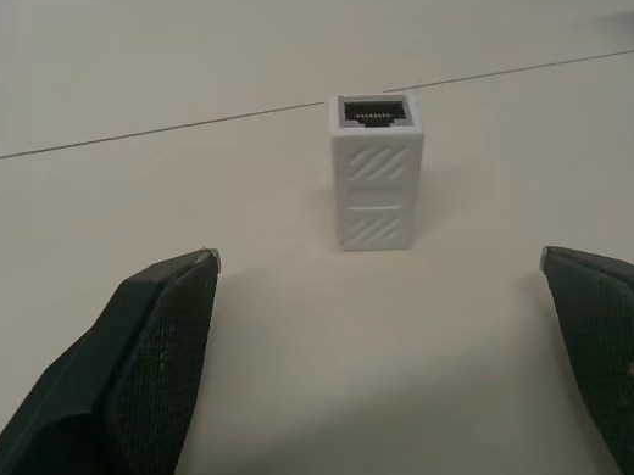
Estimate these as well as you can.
Give a pixel on the white coupler, and its distance along the optical axis in m.
[376, 174], 0.10 m

In this picture, how far from the camera is the point at [273, 327] in m? A rough figure will do. Use a full sentence.
The distance between the lens and the point at [273, 327] is 0.11 m.

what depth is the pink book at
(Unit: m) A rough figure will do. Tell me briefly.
No pink book in view, so I can't say.

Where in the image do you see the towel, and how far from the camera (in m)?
I'd need a view that shows the towel, and this one doesn't.

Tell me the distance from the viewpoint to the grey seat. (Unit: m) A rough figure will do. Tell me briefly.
The camera can't see the grey seat from here.

